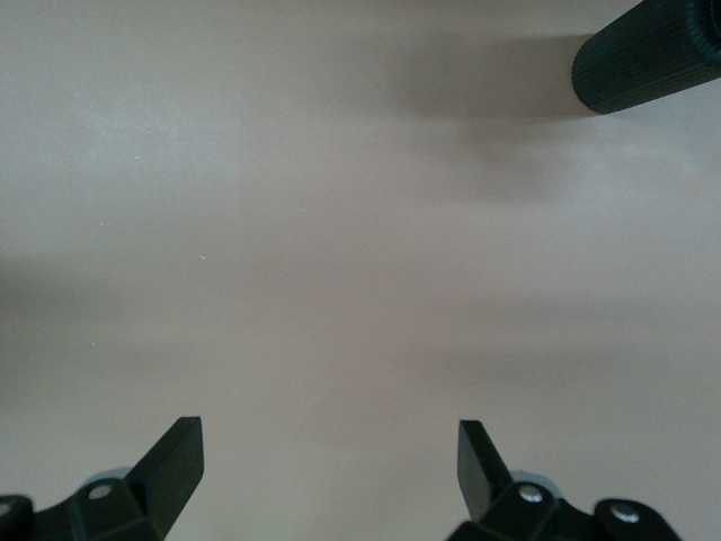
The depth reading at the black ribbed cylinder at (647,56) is 386 millimetres.
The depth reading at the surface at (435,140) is 536 millimetres.
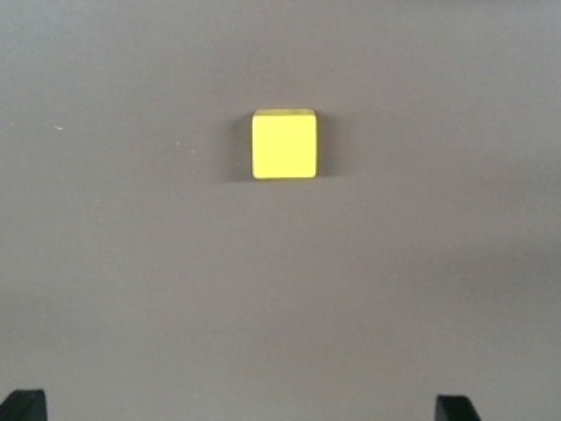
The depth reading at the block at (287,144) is 513 millimetres.
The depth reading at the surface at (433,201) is 573 millimetres.
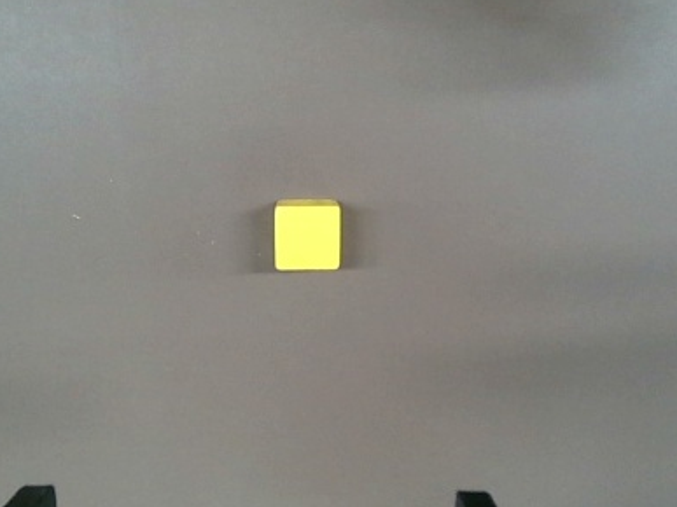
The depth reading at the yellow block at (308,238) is 517 millimetres.
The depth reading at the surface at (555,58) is 545 millimetres.
